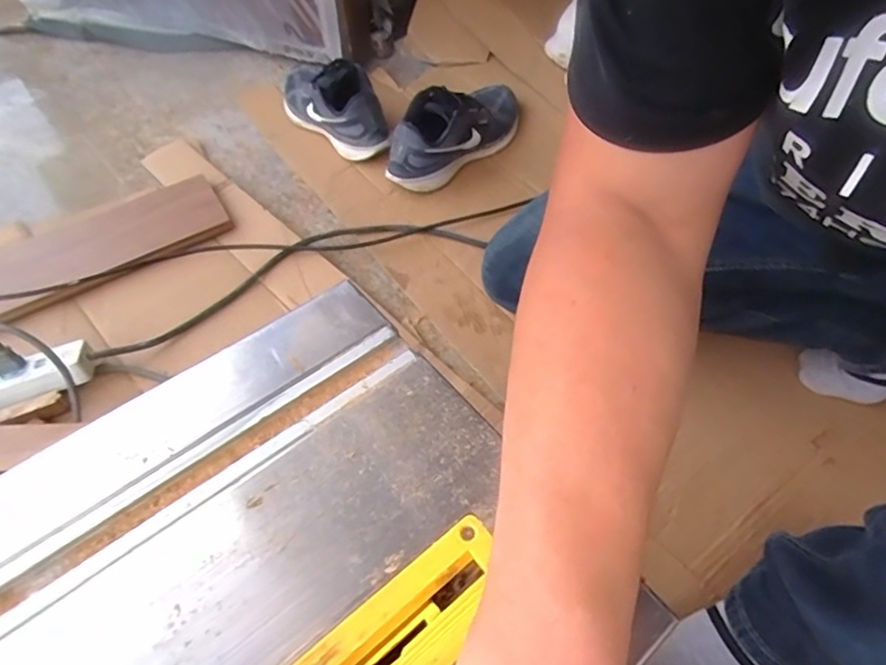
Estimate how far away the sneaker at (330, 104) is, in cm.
100.1
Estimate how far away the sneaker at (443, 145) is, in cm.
93.0
